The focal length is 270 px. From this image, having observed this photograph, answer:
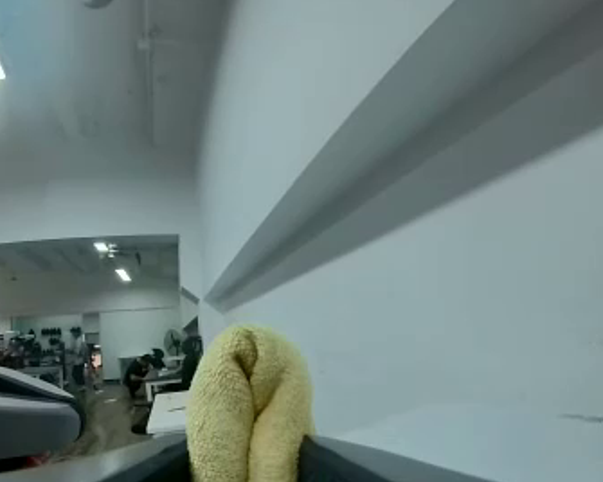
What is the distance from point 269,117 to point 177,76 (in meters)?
1.660

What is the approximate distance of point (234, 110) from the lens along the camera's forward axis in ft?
4.019

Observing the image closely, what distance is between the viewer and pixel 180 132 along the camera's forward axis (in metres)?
2.529

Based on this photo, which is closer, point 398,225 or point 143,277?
point 398,225

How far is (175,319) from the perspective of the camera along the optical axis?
4.159m

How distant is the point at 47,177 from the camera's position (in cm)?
197.2

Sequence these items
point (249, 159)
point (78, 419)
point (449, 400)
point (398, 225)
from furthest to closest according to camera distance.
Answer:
point (249, 159), point (398, 225), point (449, 400), point (78, 419)

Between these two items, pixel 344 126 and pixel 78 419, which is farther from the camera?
pixel 344 126

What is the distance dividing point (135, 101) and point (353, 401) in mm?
2702

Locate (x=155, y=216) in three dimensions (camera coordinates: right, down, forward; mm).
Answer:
(-1382, -279, 2406)

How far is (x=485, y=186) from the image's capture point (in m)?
0.431

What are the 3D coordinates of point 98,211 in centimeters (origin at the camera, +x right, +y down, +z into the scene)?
(-187.0, -36.1, 214.4)

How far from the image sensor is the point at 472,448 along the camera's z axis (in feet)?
1.190

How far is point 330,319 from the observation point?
81.6 centimetres

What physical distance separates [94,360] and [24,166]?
3.298 metres

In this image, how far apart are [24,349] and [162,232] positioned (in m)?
3.652

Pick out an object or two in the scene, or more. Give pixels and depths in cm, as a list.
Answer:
- cloth (243,455): 7.3 cm

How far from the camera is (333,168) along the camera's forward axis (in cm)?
63.7
